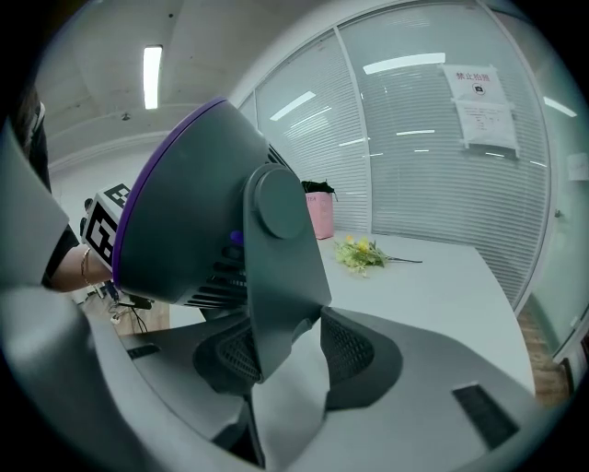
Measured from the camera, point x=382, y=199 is 73.2 centimeters away.
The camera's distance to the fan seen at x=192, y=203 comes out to 5.5 centimeters.
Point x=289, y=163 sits 114.5 centimeters from the camera.
